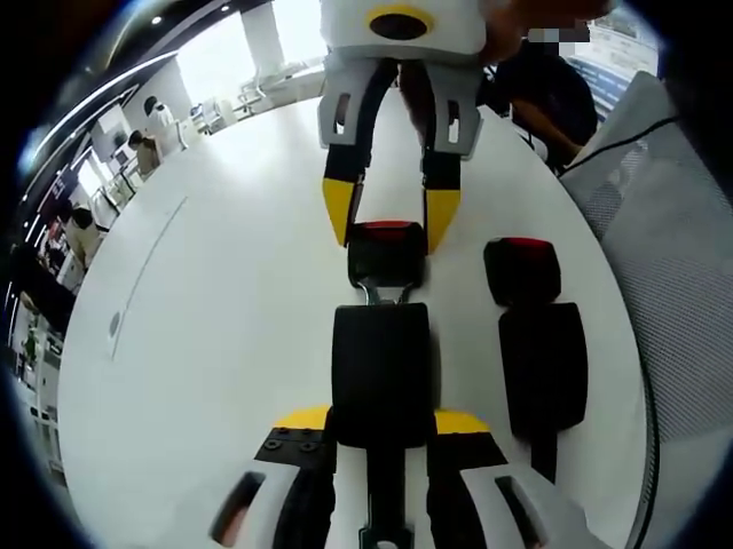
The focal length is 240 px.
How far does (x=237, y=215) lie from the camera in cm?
22.9

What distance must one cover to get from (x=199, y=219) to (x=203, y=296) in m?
0.142

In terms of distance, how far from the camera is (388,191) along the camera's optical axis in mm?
218

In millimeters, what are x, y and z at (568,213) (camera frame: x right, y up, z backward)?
(203, 82, -188)

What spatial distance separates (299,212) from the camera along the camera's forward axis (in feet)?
0.705

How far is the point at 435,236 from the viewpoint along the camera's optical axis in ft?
0.488

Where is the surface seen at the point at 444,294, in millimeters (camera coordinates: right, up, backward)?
(45, -2, -156)

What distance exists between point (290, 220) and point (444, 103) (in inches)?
6.53

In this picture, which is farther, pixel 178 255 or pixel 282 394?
pixel 178 255

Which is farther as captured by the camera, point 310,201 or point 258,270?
point 310,201

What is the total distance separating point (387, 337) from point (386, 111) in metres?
0.438

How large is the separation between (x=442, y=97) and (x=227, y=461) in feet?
0.856

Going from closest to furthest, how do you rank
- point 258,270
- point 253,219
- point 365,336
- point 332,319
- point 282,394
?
point 365,336, point 282,394, point 332,319, point 258,270, point 253,219

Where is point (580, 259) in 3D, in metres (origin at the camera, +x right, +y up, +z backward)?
(0.181, 0.028, -0.159)

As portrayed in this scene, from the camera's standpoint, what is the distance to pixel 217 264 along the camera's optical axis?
19.3cm

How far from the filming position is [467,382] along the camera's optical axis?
0.126 metres

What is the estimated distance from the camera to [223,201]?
0.253m

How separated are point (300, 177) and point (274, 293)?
15.7 centimetres

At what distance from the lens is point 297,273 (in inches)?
6.94

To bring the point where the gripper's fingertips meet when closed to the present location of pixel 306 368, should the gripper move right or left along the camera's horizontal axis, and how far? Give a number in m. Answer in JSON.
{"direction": "left", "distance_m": 0.047}

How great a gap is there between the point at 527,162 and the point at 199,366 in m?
0.411

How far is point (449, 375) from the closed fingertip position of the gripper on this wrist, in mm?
41

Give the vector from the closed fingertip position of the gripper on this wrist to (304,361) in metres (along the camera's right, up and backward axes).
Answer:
(-0.049, 0.014, -0.026)

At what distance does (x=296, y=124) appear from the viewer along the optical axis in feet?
1.277

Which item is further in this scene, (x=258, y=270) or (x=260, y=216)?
(x=260, y=216)

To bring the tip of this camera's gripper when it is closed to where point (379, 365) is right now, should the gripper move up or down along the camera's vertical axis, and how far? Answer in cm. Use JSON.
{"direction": "up", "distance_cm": 2.6}

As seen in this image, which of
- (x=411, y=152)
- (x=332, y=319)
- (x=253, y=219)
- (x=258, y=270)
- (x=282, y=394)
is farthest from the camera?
(x=411, y=152)
